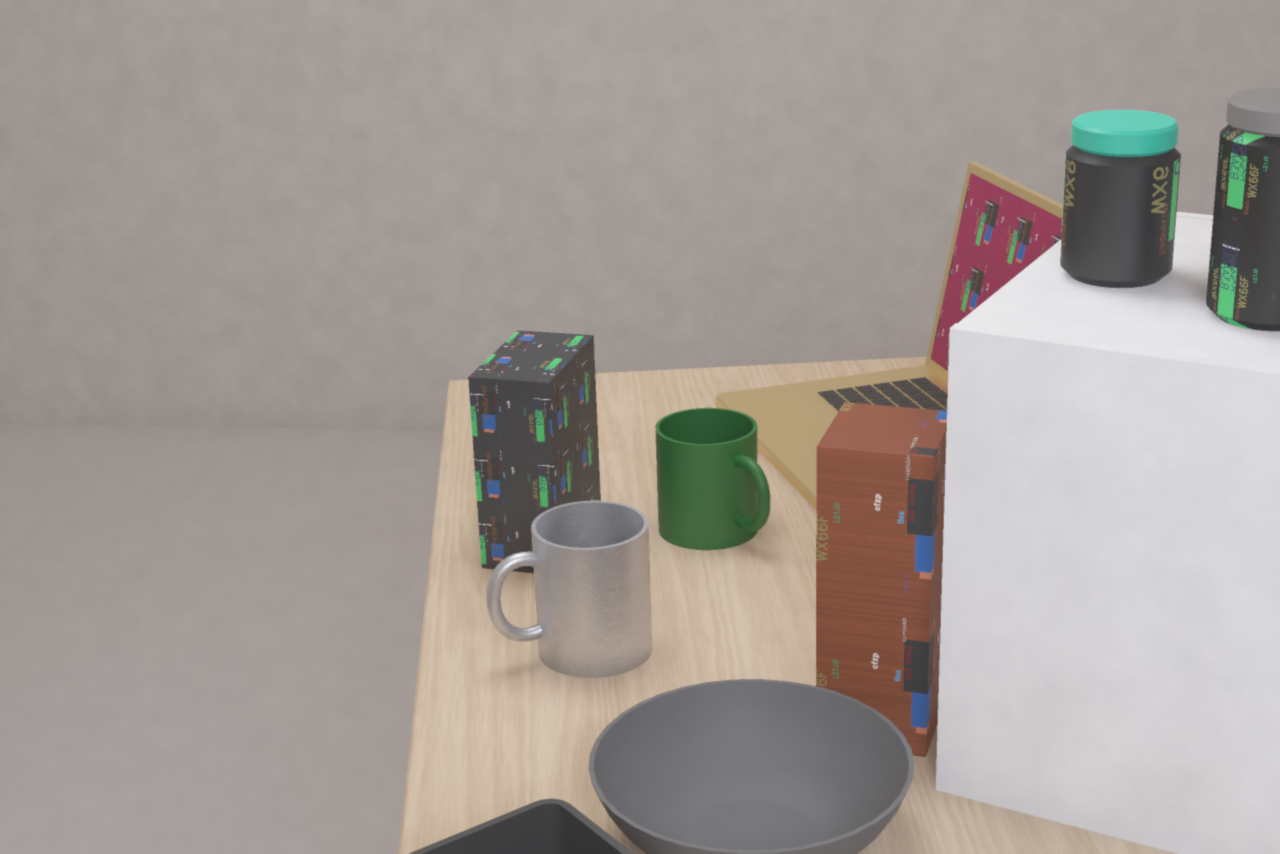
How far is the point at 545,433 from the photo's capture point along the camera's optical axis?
1.413m

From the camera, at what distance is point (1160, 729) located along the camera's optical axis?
1069 mm

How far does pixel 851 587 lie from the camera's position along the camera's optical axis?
116.8 cm

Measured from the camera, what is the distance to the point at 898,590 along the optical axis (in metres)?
1.159

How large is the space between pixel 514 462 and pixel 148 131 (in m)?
2.600

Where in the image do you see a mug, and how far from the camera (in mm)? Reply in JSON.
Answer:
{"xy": [585, 589], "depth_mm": 1280}

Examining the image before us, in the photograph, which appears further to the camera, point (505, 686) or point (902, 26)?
point (902, 26)

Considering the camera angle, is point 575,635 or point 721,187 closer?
point 575,635

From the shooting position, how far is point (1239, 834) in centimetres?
106.7

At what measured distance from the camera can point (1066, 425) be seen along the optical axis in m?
1.034

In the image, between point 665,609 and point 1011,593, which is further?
point 665,609

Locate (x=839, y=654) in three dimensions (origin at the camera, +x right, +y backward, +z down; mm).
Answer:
(127, -1188, 144)

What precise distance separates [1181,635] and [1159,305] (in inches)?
7.44

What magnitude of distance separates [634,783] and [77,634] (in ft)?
7.306

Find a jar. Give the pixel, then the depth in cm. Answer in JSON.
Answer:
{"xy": [1120, 198], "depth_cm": 108.3}

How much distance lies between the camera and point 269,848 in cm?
254.4

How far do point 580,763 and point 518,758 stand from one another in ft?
0.135

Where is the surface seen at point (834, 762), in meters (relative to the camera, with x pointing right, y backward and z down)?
(0.120, -1.151, 0.206)

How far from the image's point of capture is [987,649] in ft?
3.637
